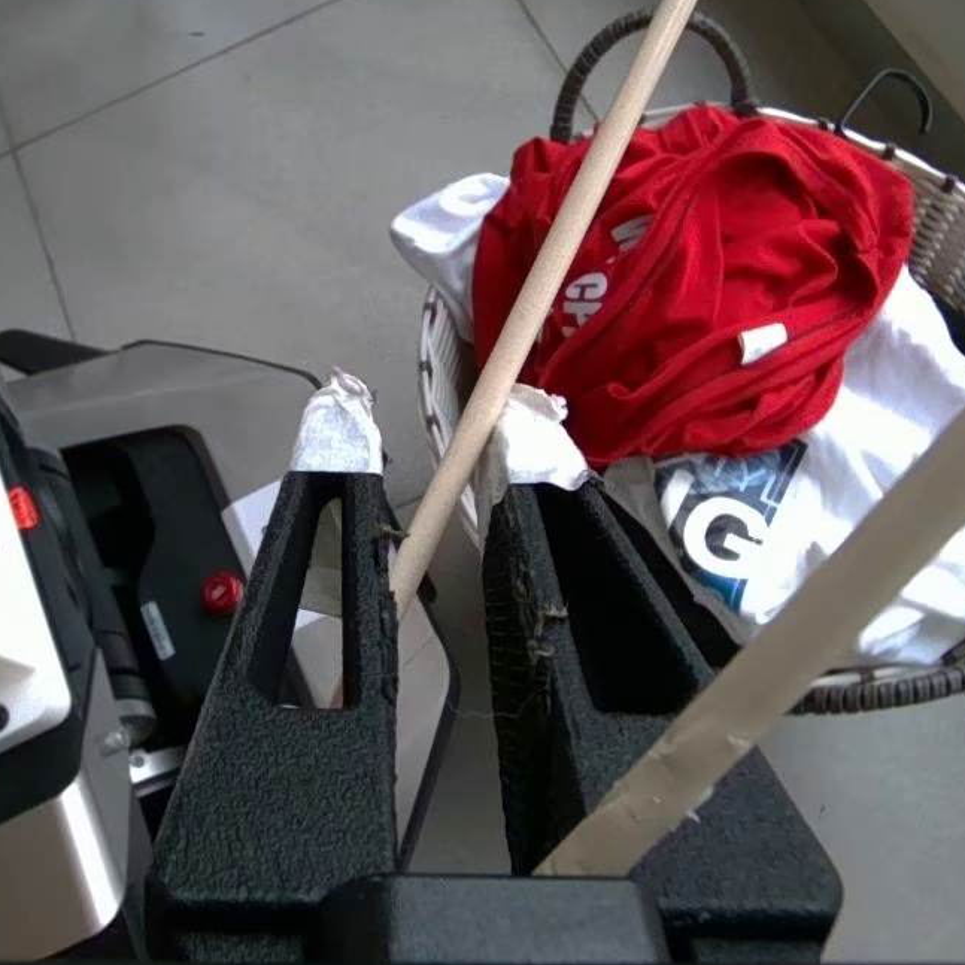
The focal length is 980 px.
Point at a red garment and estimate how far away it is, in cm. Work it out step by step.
Pixel: (770, 205)
Edges: (642, 455), (805, 128)
Span in the image = √((805 - 642)² + (455 - 128)²) = 365 px
Physical span ≈ 20.2 cm
Depth = focal length × physical span / span in the image = 980 × 20.2 / 365 = 54.2 cm
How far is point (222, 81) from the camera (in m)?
1.19
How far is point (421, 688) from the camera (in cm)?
64.8
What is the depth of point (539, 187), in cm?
55.7
